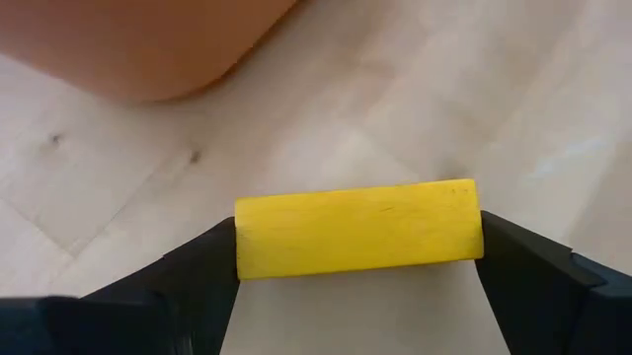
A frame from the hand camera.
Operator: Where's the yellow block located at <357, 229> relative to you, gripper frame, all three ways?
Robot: 0.1cm right, 1.1cm up, 1.5cm back
